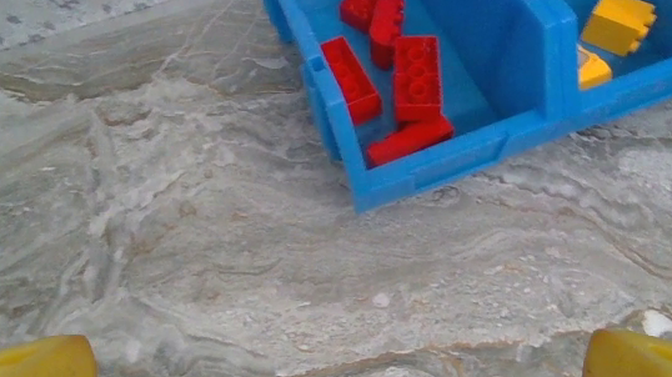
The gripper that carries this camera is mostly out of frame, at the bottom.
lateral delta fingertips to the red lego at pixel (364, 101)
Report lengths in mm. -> right: 21
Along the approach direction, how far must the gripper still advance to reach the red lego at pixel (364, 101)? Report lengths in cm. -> 29
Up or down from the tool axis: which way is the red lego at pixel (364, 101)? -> down
